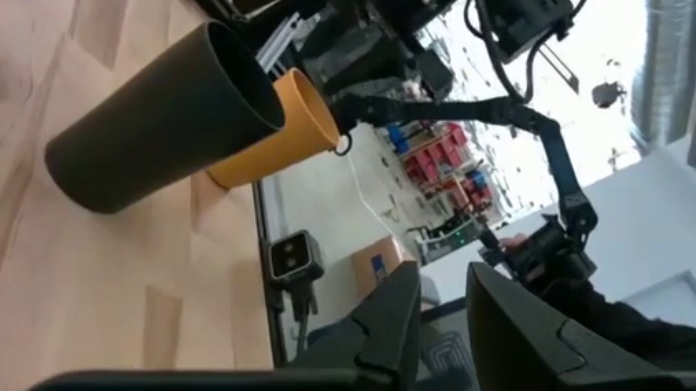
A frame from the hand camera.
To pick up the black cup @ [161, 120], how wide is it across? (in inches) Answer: roughly 2.5 in
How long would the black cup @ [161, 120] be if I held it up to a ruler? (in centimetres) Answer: roughly 14.6 cm
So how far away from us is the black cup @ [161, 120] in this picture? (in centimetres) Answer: roughly 25.9 cm
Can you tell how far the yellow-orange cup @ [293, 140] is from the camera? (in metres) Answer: roughly 0.423 m
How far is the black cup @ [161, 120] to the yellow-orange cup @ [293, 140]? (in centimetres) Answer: roughly 16.8 cm
